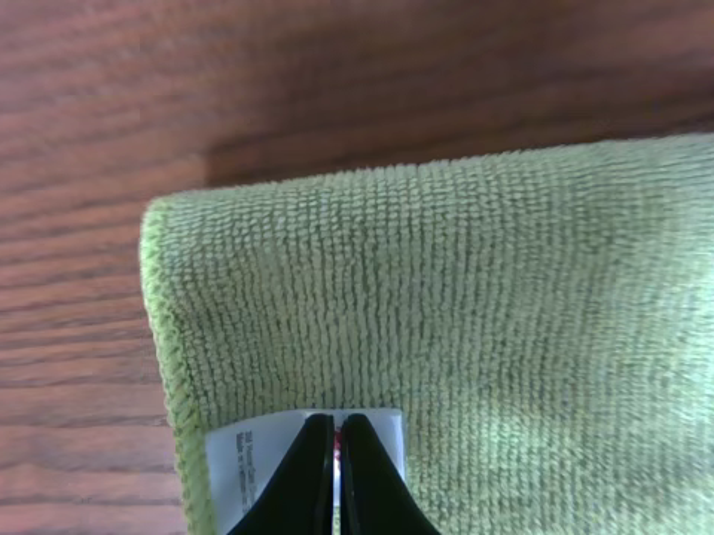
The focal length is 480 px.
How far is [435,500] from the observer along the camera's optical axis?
108 millimetres

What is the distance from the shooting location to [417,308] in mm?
98

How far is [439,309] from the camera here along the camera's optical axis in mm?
98

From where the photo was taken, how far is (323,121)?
0.104m

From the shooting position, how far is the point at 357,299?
9.6 cm

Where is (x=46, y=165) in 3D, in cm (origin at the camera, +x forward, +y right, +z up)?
(11.1, -7.4, 2.4)

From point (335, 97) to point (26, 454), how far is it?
0.398 feet

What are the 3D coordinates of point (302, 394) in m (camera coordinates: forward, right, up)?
(0.104, -0.012, -0.028)

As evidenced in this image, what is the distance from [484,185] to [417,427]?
0.053 m

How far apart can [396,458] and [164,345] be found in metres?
0.055

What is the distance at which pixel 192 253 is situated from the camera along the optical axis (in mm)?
91

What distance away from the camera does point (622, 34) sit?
9.7cm

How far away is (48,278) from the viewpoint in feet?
0.378

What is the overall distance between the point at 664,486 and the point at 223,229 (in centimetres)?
10.7
